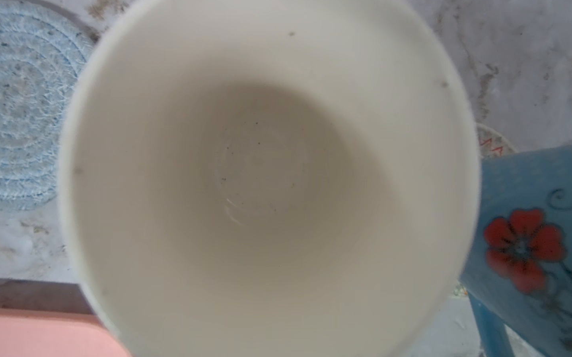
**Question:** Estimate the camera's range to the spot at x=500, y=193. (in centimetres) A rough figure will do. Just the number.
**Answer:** 11

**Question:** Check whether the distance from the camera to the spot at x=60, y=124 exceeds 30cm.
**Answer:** no

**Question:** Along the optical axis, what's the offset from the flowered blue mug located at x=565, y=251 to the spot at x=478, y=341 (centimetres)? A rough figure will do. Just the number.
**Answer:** 11

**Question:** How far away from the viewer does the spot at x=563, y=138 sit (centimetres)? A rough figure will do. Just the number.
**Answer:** 19

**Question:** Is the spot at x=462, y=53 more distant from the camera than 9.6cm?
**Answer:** yes

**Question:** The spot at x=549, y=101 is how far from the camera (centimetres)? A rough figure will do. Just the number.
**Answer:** 19

